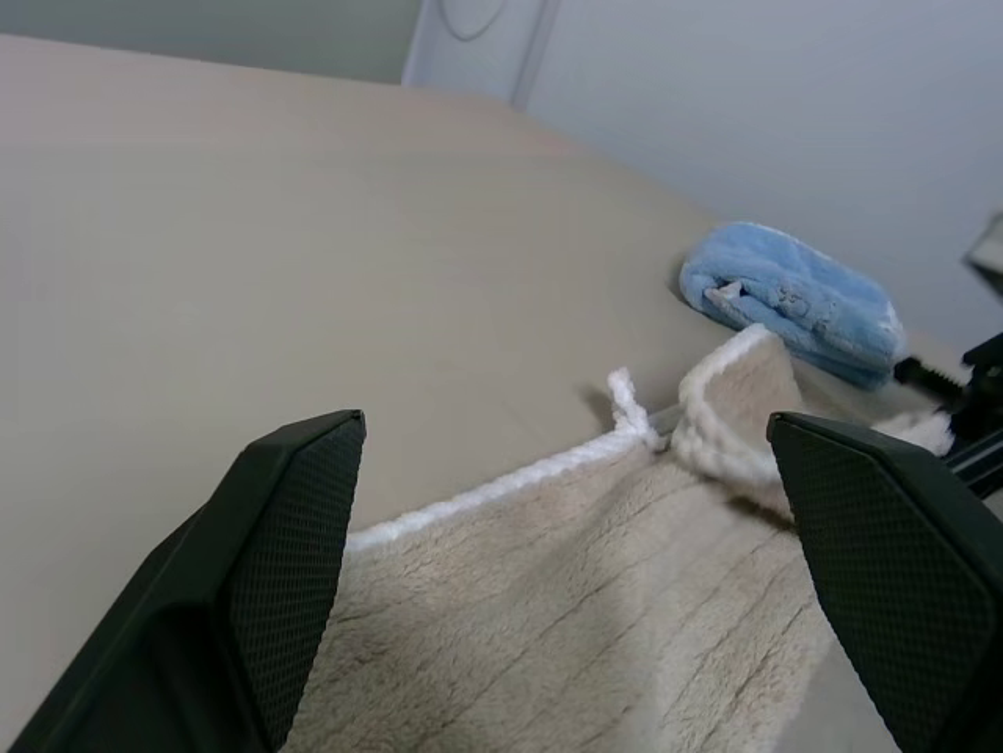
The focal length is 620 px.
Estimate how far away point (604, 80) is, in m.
0.83
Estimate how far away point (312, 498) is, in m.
0.08
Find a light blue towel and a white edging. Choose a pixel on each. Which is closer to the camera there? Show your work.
Light blue towel: at (749, 273), depth ≈ 38.0 cm
White edging: at (632, 432), depth ≈ 25.1 cm
Compare the depths: 25.1 < 38.0
Closer: white edging
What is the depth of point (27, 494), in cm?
15.9
